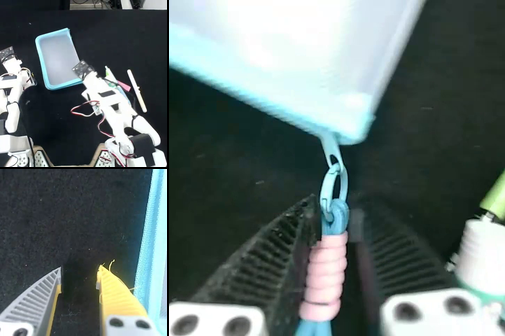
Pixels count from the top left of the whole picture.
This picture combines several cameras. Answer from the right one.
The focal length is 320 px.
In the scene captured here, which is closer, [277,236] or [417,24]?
[277,236]

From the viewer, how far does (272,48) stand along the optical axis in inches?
5.48

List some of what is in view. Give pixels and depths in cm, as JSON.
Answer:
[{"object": "white tube", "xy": [488, 255], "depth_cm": 12.1}]

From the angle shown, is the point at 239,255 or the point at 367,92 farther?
the point at 367,92

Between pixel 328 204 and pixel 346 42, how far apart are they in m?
0.074

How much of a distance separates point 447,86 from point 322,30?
63 millimetres

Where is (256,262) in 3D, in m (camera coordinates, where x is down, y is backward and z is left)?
(0.028, -0.096, 0.024)

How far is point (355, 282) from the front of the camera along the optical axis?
0.141 metres

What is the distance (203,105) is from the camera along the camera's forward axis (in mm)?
131

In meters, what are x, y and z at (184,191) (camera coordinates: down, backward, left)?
(0.009, -0.130, 0.061)

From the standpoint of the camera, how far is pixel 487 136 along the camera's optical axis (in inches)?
6.02

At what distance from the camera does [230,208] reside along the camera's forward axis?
0.133 metres

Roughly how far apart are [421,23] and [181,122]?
114mm

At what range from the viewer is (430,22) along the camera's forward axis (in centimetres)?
14.7

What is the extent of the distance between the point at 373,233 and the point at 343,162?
4.2 centimetres

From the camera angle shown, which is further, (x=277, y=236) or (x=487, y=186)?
(x=487, y=186)

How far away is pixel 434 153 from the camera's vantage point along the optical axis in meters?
0.149

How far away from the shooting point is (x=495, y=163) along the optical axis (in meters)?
0.154
